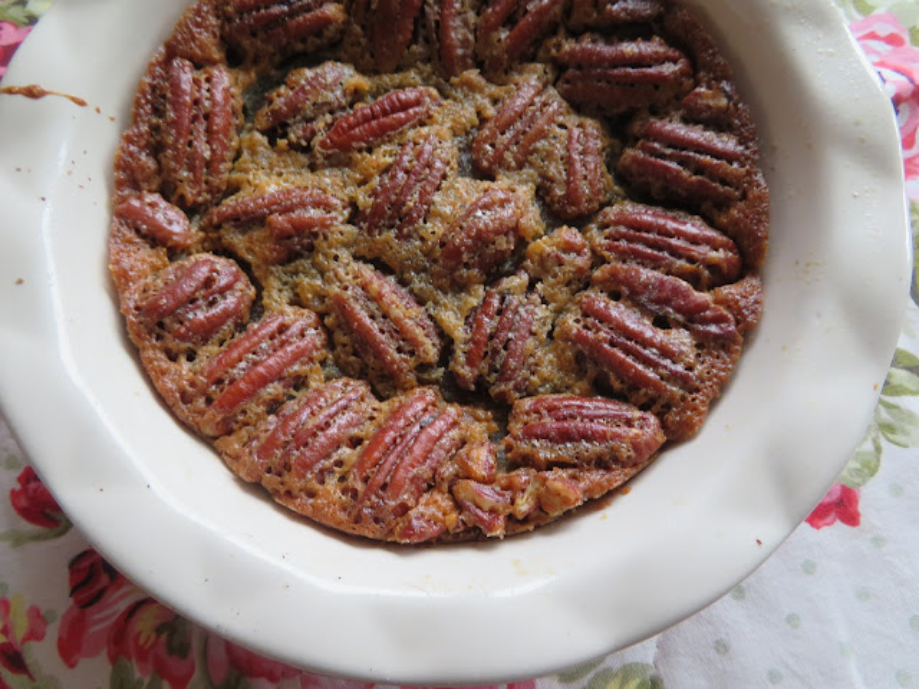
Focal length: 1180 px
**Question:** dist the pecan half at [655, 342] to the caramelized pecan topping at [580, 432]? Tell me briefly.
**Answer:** roughly 2.4 cm

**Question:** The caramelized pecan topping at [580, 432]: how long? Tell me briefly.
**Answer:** 3.0 cm.

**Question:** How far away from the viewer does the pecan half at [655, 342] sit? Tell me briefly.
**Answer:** I'd estimate 23.8 cm.

